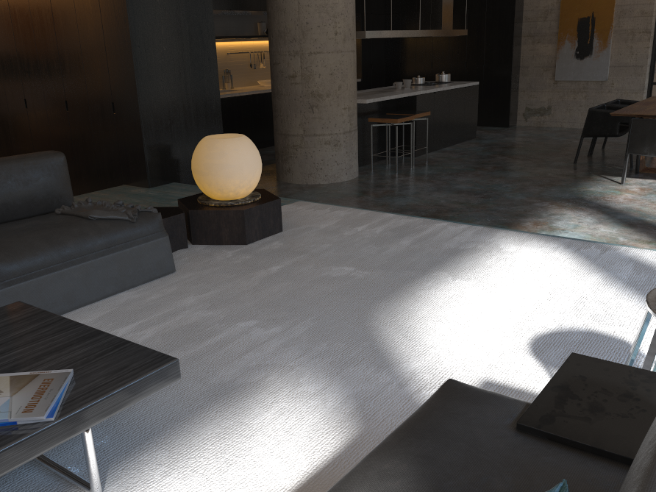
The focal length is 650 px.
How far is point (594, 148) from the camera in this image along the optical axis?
32.5ft

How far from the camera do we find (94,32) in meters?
5.85

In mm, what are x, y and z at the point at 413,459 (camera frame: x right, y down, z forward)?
(178, 444, 1349)

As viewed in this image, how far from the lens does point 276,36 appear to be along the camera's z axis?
779 centimetres

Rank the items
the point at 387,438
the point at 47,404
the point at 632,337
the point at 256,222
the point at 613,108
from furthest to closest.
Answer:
the point at 613,108 > the point at 256,222 > the point at 632,337 > the point at 47,404 > the point at 387,438

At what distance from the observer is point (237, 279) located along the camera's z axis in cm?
354

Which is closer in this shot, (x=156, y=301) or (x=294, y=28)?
(x=156, y=301)

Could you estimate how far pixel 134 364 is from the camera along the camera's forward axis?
1.95 m

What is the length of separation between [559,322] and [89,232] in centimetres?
228

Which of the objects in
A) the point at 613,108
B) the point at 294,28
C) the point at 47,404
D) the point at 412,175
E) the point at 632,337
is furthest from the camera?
the point at 613,108

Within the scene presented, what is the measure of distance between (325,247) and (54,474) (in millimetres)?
2339

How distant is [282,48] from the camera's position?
7.76 meters

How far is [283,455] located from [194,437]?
0.32 meters

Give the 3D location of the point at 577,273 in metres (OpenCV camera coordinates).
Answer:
(1.32, 0.15, 3.46)

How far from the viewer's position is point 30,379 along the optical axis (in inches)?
72.0

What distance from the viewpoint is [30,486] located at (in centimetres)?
189

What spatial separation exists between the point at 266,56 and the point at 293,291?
31.9ft

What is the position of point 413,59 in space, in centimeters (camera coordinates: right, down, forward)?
(174, -378, 1332)

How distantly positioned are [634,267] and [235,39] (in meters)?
9.45

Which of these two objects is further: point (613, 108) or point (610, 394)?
point (613, 108)

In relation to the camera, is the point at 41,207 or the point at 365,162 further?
the point at 365,162

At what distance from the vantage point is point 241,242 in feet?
13.6

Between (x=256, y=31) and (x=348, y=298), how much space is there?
976cm
